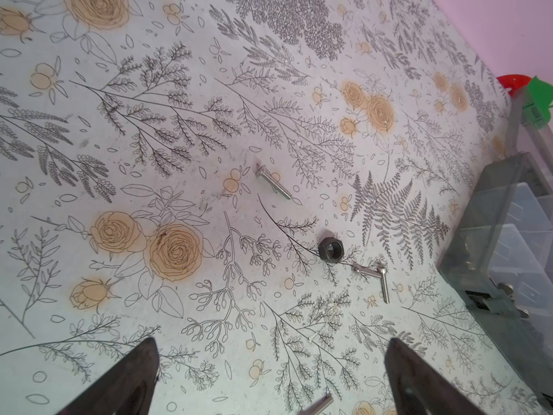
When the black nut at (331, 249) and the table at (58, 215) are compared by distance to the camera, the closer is the table.
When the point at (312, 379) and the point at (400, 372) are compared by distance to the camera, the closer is the point at (400, 372).
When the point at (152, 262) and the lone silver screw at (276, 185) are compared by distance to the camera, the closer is the point at (152, 262).
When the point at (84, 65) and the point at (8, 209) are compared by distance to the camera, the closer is the point at (8, 209).
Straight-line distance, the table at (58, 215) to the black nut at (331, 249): 8.2 inches.
